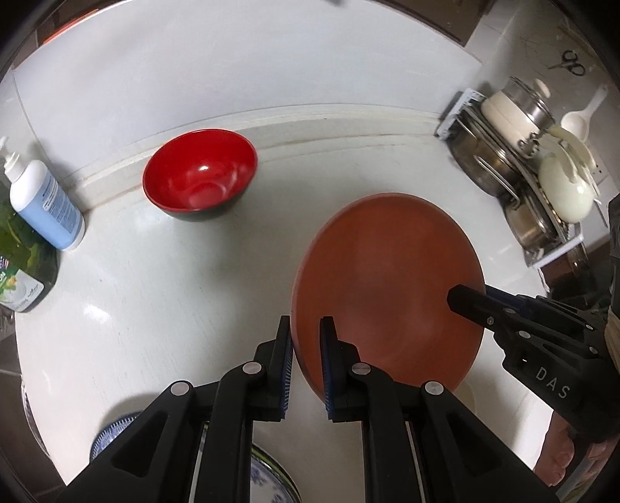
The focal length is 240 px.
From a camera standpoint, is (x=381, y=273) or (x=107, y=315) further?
(x=107, y=315)

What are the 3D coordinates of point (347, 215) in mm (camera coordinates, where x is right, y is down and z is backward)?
(22, -26, -127)

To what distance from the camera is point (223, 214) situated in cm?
25.7

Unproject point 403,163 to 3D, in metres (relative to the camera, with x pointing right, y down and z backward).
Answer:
(0.169, -0.176, -0.370)

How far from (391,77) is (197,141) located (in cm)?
31.3

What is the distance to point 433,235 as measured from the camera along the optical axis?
13.9 centimetres

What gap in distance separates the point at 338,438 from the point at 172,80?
0.40 metres

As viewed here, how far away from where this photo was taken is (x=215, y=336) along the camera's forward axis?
0.20 m

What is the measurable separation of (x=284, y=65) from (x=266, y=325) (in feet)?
0.98

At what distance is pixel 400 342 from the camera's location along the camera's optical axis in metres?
0.14

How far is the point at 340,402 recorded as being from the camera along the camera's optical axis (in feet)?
0.21

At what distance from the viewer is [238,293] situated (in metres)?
0.23

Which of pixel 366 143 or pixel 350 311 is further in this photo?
pixel 366 143

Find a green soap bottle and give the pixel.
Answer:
(19, 271)

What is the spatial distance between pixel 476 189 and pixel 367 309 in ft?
1.55

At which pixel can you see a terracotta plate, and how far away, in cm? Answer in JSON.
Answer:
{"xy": [388, 286], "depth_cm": 14.9}

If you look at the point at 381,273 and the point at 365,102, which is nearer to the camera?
the point at 381,273

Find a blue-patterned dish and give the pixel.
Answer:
(267, 480)

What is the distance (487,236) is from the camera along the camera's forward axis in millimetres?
353

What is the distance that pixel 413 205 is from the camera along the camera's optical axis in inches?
5.21

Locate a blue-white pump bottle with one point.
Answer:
[43, 201]
